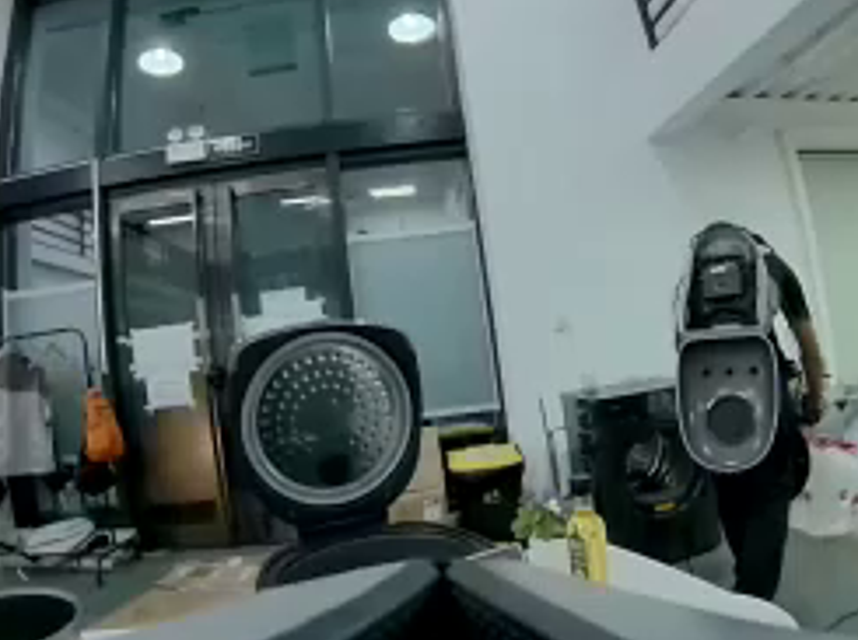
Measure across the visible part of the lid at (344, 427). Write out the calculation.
Actual span ≈ 25.5 cm
Opposite edges: (230, 444), (420, 416)
Apparent span = √((420 − 230)² + (444 − 416)²) = 192 px
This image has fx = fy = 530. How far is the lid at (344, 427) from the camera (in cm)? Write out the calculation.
Distance = focal length × actual span / apparent span = 530 × 25.5 / 192 = 70.4 cm
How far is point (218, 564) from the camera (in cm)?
280.8
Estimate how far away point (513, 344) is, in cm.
309.0
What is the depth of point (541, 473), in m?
3.012
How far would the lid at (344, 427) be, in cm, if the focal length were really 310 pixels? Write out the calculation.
Distance = focal length × actual span / apparent span = 310 × 25.5 / 192 = 41.2 cm
